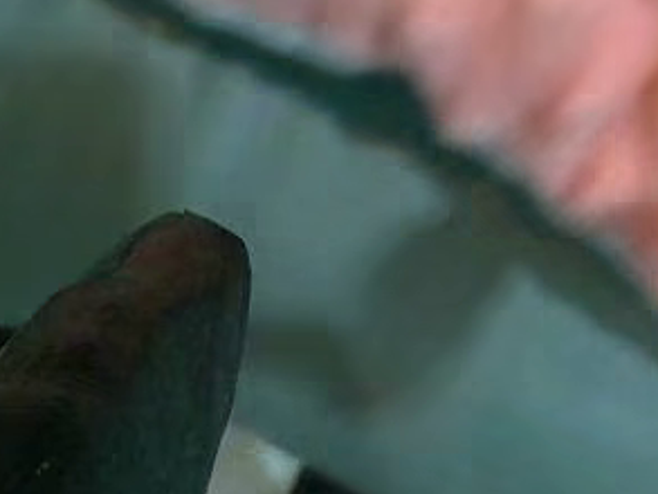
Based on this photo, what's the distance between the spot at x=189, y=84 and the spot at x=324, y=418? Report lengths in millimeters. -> 92
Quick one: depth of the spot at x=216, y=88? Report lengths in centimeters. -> 22
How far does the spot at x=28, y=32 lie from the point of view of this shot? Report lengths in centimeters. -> 23
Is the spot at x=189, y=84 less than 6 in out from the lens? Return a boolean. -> false
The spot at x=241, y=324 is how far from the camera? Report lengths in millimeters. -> 104
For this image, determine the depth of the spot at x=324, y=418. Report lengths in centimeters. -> 24
